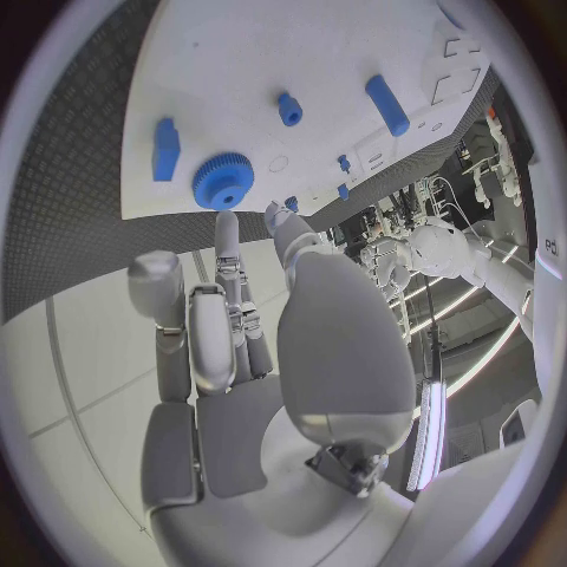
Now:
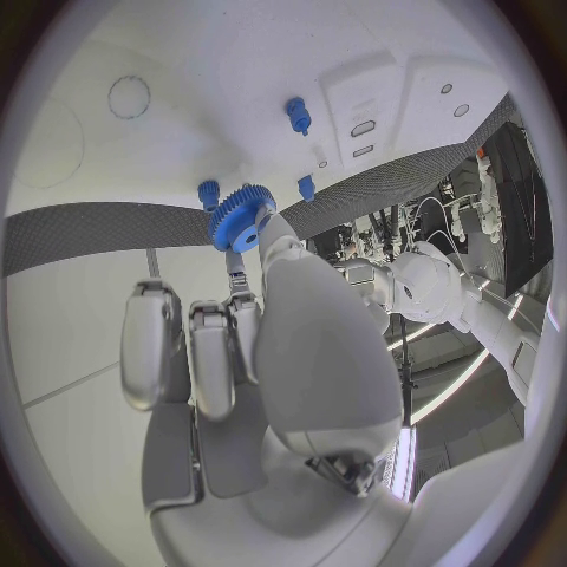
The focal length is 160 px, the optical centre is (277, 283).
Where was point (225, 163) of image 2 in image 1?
[301, 187]
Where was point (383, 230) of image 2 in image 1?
[403, 208]
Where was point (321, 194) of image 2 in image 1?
[351, 191]
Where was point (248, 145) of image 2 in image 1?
[315, 177]
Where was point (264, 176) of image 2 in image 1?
[318, 189]
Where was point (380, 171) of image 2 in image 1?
[391, 168]
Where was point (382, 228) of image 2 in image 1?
[402, 206]
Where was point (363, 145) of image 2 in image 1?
[376, 163]
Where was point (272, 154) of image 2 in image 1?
[325, 178]
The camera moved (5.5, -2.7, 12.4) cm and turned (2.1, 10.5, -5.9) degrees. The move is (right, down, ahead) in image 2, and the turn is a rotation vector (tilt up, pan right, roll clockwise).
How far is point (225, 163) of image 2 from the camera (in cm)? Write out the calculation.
Match in image 1: (301, 187)
Lens distortion: too large to triangulate
Depth ≈ 12.7 cm
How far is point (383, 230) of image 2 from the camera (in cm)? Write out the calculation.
Match in image 1: (403, 208)
Lens distortion: too large to triangulate
Depth ≈ 62.8 cm
